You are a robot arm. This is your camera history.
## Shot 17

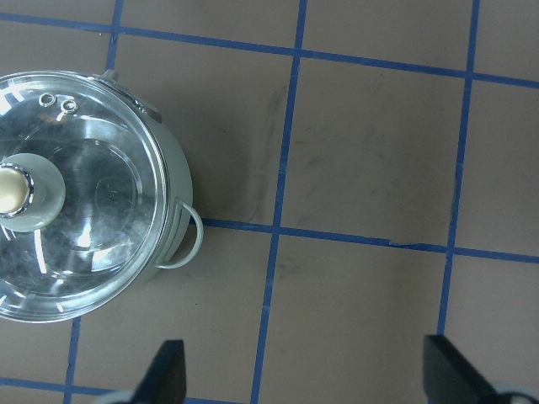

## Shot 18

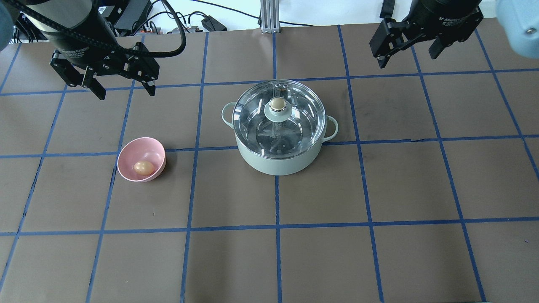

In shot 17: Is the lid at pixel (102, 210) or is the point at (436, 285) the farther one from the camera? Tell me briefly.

Probably the point at (436, 285).

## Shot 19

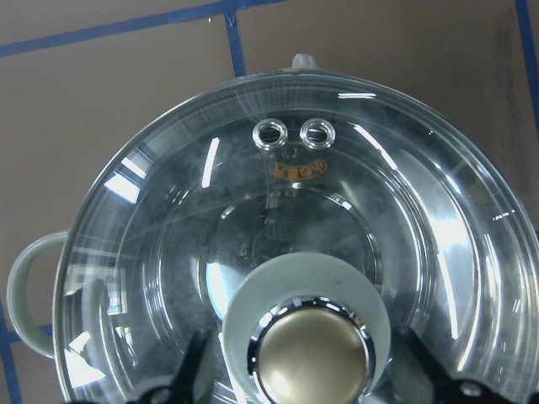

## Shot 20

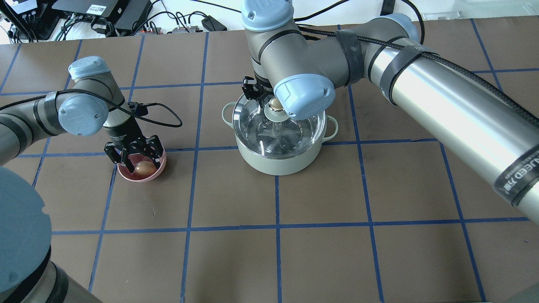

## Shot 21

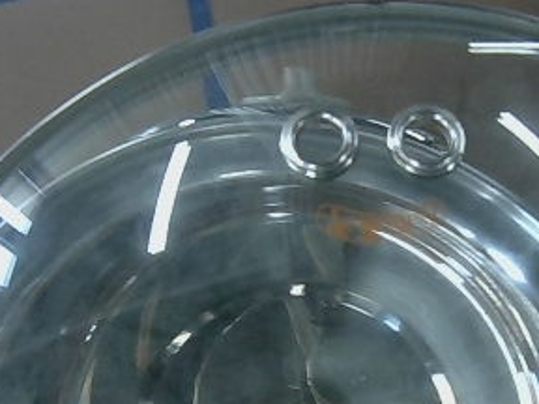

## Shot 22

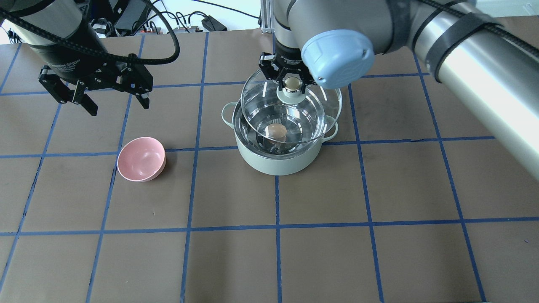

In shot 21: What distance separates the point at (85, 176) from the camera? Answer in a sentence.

That's 21.4 cm.

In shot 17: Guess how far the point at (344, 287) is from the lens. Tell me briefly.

Somewhere near 51.6 cm.

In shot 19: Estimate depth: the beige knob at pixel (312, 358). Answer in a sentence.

I'd estimate 13.1 cm.

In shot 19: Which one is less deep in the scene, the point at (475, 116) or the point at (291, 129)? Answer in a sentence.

The point at (291, 129) is closer.

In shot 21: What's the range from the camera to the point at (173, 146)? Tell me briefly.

21.7 cm or so.

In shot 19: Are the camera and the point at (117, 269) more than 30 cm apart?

no

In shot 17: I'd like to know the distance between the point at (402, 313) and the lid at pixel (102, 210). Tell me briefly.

Approximately 40.2 cm.

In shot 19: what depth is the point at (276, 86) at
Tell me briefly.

18.5 cm from the camera.

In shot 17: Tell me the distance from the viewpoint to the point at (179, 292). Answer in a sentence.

It's roughly 50.9 cm from the lens.

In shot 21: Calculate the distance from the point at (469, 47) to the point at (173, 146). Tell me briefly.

About 7.4 cm apart.

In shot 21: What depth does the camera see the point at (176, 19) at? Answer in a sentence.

The camera is 40.2 cm from the point at (176, 19).

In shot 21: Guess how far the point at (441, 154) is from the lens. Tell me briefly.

Maybe 22.3 cm.

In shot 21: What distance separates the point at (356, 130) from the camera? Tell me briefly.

Close to 21.7 cm.

